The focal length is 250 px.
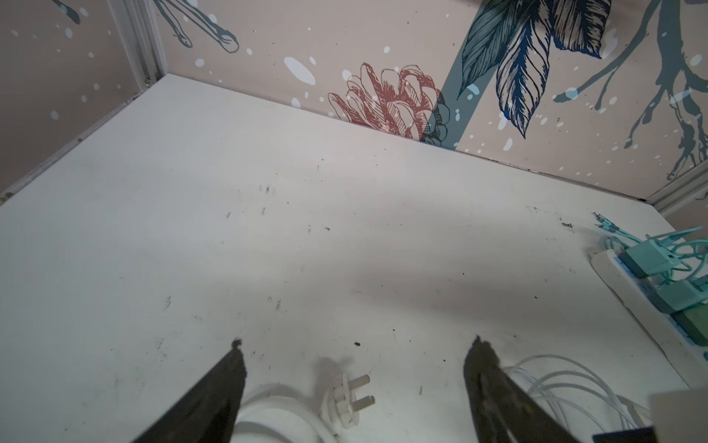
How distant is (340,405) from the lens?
0.203m

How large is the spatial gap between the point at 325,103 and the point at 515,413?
0.537 metres

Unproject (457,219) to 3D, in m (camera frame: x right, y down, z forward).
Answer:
(0.171, 0.005, 0.403)

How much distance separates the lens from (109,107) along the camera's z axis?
16.41 inches

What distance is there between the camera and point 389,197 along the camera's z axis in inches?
15.50

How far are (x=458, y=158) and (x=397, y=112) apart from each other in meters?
0.158

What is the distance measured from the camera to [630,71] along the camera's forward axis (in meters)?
0.461

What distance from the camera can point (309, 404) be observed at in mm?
210

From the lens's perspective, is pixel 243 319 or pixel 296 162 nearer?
pixel 243 319

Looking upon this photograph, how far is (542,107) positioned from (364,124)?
0.372 metres

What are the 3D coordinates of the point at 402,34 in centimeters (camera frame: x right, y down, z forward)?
(8.9, -29.9, 43.8)

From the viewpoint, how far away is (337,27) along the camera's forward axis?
43.3cm

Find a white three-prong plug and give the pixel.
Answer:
(347,399)

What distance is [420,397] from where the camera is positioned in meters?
0.234

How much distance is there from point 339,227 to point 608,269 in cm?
43.4

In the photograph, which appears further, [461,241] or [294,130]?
[294,130]

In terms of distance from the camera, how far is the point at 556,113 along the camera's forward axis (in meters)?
0.522

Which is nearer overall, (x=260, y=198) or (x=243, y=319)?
(x=243, y=319)
